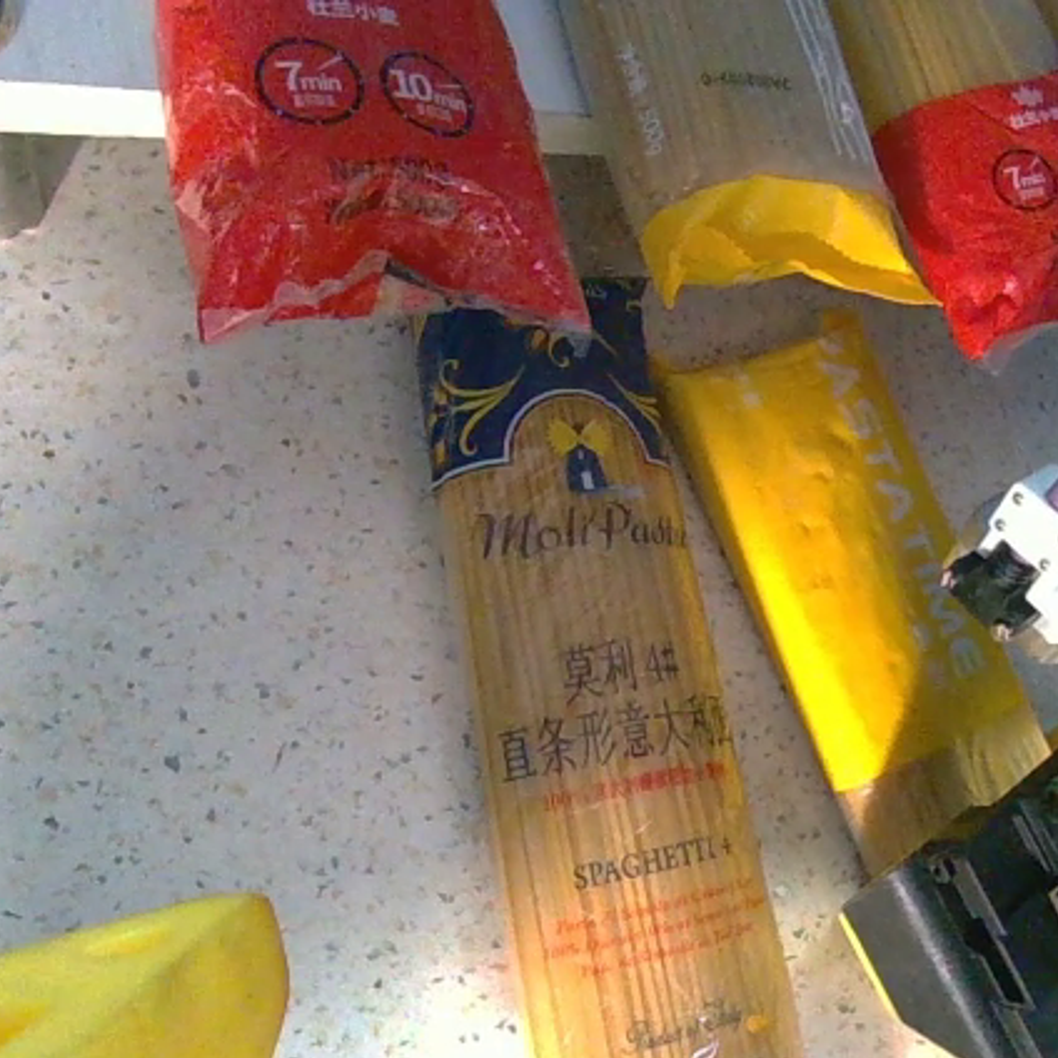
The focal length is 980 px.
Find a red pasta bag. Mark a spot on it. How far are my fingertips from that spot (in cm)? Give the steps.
Where the fingertips would meet: pixel (676, 954), depth ≈ 9.3 cm
Red pasta bag: pixel (355, 160), depth ≈ 19.4 cm
Forward = object depth - fingertip depth = 19.4 - 9.3 = 10.1 cm
Right of the fingertips ≈ -6.3 cm
Down from the fingertips ≈ -12.2 cm
Straight-line distance = sqrt(forward^2 + right^2 + down^2) = sqrt(10.1^2 + (-6.3)^2 + (-12.2)^2) = 17.0 cm
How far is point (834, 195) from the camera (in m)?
0.249
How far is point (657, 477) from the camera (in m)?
0.281
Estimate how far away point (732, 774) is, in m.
0.268
